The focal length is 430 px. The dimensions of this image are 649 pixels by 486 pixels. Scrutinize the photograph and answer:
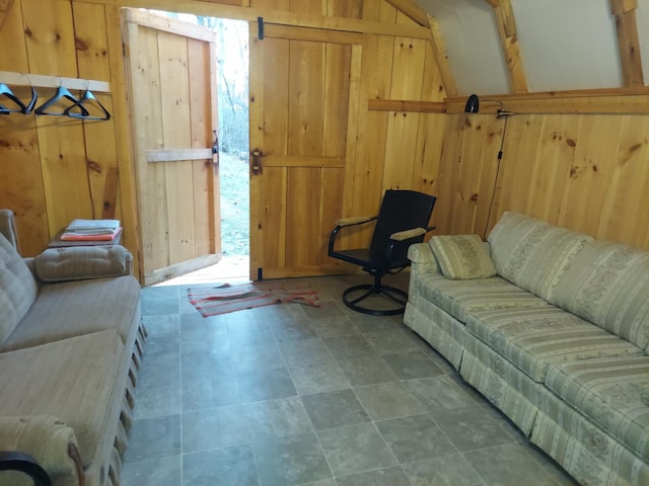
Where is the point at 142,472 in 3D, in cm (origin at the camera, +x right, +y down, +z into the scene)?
(-71, 90, 167)

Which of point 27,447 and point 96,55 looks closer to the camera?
point 27,447

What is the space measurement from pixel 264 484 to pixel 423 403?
2.98 ft

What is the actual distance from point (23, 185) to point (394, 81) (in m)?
2.92

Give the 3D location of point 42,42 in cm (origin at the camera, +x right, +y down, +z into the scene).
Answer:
(-184, -131, 279)

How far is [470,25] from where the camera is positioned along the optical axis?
121 inches

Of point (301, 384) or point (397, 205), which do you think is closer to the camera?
point (301, 384)

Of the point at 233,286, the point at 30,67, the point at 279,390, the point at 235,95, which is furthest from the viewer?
the point at 235,95

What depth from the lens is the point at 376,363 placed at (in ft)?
8.23

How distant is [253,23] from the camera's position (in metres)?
3.20

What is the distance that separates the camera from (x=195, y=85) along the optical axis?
12.0 ft

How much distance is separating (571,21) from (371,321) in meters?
2.16

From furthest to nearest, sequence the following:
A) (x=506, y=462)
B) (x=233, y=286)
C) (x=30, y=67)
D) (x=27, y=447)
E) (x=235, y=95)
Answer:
(x=235, y=95)
(x=233, y=286)
(x=30, y=67)
(x=506, y=462)
(x=27, y=447)

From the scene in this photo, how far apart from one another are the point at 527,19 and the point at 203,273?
3136 millimetres

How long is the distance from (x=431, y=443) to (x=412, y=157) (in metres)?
2.61

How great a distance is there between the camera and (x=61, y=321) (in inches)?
73.9

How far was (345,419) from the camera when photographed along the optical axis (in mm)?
2021

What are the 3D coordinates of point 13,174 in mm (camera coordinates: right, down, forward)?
(-2115, -466, 2912)

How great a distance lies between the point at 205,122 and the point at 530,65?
2.62 meters

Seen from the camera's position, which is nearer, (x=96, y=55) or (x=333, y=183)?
(x=96, y=55)

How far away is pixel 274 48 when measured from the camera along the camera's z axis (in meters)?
3.28

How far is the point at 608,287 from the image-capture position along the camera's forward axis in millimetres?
2080

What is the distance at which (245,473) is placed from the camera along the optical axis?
1.69 meters
